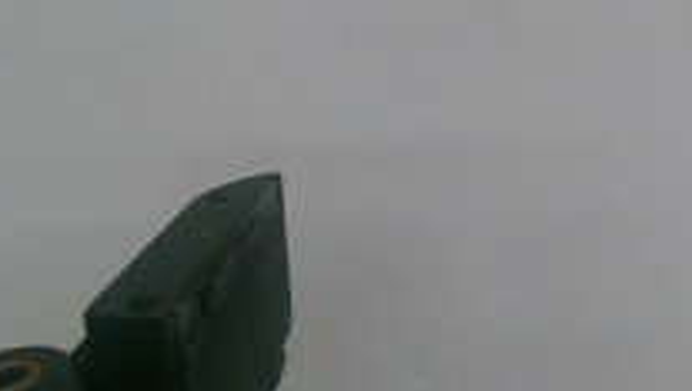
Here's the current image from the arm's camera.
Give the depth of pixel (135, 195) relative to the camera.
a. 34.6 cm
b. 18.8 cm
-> b.
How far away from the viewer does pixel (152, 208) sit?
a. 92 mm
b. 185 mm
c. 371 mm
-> b.
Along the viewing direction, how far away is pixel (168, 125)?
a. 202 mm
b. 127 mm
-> a.
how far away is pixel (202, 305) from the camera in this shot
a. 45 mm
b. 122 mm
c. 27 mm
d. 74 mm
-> d.
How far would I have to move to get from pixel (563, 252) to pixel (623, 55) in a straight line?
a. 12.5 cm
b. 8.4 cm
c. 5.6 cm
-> b.
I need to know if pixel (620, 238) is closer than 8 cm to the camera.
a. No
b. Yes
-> a.
